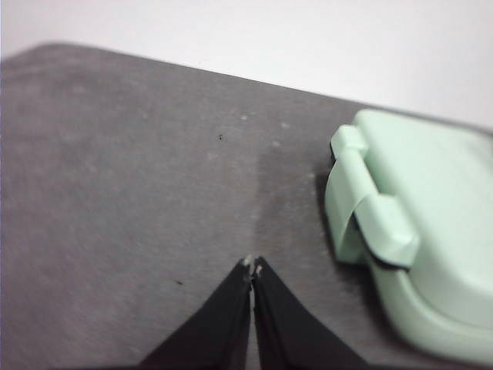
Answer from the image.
**Looking at the gripper, is the small mint-green steamer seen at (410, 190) off to its left or its right?**
right

**Ignoring left-right and up-down, how far ahead of the fingers along the approach axis is the small mint-green steamer, in mm?**
124 millimetres

